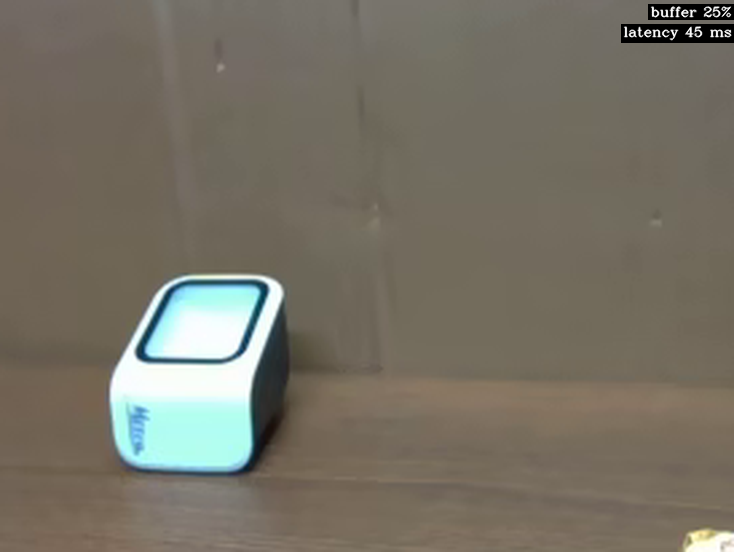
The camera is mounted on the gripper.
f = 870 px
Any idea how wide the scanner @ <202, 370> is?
It measures about 10.9cm.
